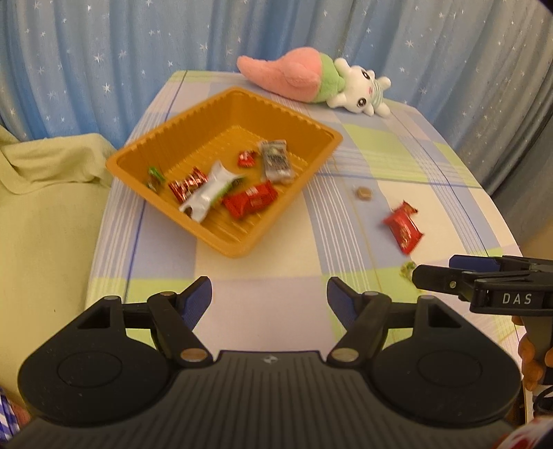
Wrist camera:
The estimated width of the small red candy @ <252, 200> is 29 mm.
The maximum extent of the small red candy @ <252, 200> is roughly 63 mm.
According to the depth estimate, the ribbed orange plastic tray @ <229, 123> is 427 mm from the camera.
